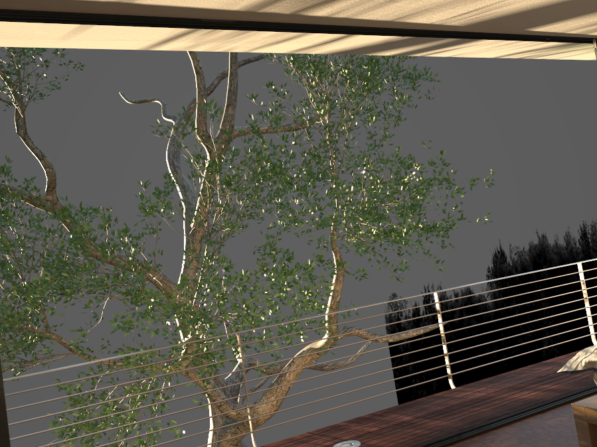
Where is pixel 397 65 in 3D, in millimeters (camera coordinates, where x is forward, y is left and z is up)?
(8724, -1492, 2376)

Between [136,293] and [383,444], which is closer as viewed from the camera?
[383,444]

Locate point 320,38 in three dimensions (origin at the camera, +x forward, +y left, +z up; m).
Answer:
(3.69, -0.14, 1.17)

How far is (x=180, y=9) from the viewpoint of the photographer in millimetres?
2902

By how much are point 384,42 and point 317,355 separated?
7739 mm

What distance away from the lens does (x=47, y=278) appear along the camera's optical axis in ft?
21.3

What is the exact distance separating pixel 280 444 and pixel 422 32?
9.25 ft

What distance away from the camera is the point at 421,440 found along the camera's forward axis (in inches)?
136

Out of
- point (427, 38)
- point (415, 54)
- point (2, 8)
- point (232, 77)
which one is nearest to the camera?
point (2, 8)

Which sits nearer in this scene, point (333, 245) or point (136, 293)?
point (136, 293)

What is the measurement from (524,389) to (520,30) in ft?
8.27

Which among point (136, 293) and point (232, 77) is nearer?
point (136, 293)

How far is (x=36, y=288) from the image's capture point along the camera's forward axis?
6.84m

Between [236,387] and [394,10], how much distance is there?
1030 centimetres

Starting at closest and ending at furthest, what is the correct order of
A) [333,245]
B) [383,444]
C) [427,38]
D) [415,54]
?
1. [383,444]
2. [427,38]
3. [415,54]
4. [333,245]

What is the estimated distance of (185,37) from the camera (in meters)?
3.47

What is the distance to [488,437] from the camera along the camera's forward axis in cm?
332

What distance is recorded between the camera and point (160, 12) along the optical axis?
115 inches

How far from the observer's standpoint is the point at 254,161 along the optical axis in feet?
26.3

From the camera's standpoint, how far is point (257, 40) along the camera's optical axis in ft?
12.0

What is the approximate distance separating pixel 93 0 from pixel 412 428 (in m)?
3.01

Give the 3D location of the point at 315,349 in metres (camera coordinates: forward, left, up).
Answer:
(10.76, -0.31, -2.30)

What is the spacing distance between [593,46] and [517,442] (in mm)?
3220
